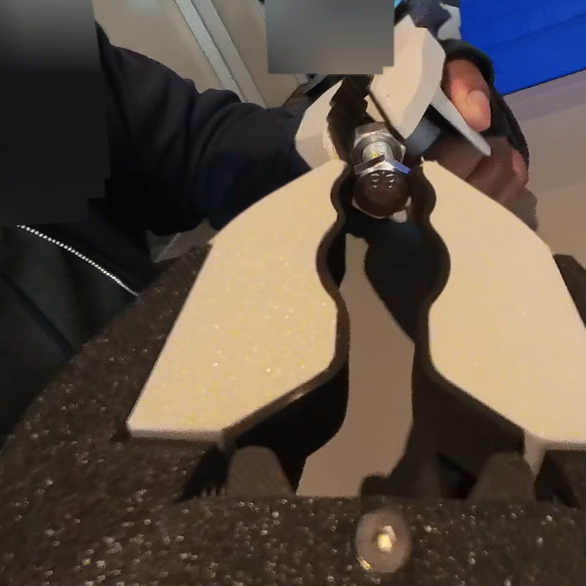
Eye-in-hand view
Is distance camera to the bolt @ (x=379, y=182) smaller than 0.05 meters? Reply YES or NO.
NO
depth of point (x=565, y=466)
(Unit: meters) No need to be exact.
0.06 meters
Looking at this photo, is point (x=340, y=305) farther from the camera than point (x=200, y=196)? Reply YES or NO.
NO
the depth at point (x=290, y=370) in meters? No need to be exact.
0.08 meters
